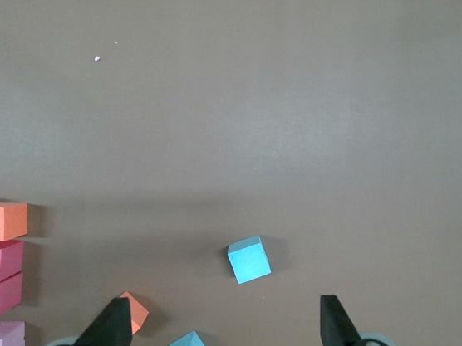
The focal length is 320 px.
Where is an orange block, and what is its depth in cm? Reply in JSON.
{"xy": [2, 219], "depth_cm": 53.8}
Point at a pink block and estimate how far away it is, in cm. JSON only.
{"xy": [1, 258], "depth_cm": 54.6}
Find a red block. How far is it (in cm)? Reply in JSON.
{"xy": [1, 295], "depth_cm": 55.5}
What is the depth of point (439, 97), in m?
0.602
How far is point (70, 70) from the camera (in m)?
0.587
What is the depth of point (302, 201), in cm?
61.2
